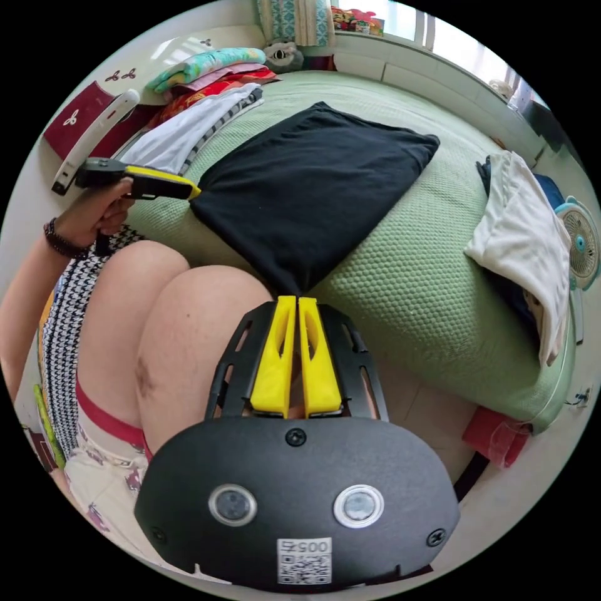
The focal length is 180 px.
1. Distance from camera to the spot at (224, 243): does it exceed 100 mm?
Yep.
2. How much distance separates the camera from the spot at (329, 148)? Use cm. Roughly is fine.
26 cm.
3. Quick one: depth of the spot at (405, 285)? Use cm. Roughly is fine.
21 cm.
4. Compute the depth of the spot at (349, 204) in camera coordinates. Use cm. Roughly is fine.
22 cm.
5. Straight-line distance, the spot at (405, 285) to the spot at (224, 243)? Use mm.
281 mm.
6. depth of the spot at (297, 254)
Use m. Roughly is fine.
0.23 m.
